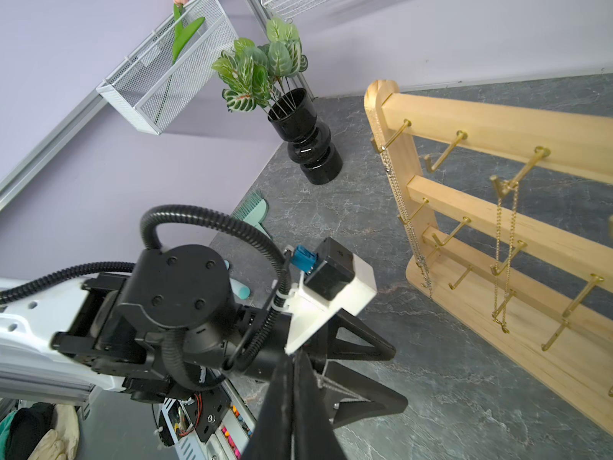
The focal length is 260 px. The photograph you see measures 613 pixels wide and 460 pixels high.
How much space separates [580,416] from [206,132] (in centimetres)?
77.1

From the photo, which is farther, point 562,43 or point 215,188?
point 215,188

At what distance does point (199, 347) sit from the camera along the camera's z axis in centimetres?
16.9

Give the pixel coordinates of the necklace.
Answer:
[340, 389]

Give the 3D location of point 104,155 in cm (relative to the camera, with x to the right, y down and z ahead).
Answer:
(-43.6, -14.9, 52.2)

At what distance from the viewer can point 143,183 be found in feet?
1.919

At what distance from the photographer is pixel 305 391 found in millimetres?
78

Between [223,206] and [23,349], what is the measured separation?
1.841 ft

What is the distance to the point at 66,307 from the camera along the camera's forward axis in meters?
0.198

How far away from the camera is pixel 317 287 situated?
0.181 m

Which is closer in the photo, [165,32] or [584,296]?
[584,296]

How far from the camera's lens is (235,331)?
188 mm

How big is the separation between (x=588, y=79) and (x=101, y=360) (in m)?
0.721

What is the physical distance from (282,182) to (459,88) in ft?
1.420

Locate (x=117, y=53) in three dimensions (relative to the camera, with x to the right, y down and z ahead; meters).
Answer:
(-0.394, -0.340, 0.500)

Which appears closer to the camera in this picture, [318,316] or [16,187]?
[318,316]

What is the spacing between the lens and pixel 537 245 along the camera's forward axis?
19.2 cm

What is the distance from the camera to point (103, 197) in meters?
0.537
